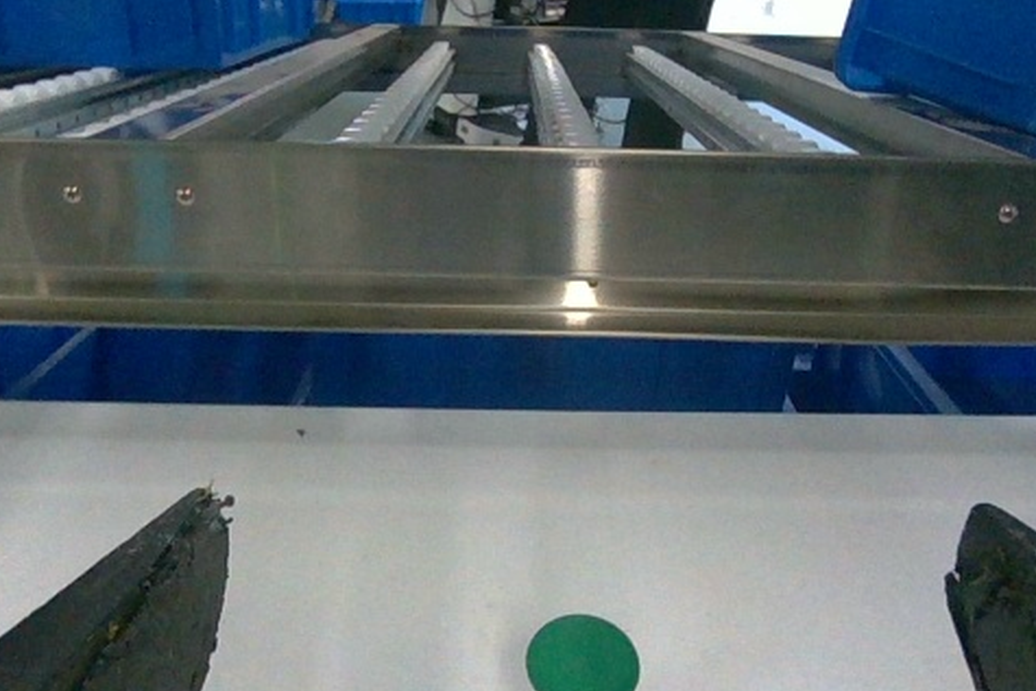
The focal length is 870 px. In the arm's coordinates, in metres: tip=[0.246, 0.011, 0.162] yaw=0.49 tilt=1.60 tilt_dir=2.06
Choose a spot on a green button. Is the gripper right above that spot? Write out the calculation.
Green button: at (583, 661)
Going straight down, the gripper lands: below the image
Error right in the image ≈ 0.018 m
Error up in the image ≈ 0.127 m
Image right, in the arm's axes = (cos(yaw), sin(yaw)) = (cos(0.49), sin(0.49)) = (0.882, 0.471)
Image up, in the arm's axes = (-sin(yaw), cos(yaw)) = (-0.471, 0.882)
Move = error right · image right + error up · image up = 0.018 · (0.882, 0.471) + 0.127 · (-0.471, 0.882) = (-0.044, 0.120) m
New position = tip + move = (0.246, 0.011) + (-0.044, 0.120) = (0.202, 0.131) m
Distance to move = √((-0.044)² + 0.120²) = 0.128 m
Lined up (within 0.02 m)? 0.128 ≥ 0.02, so no
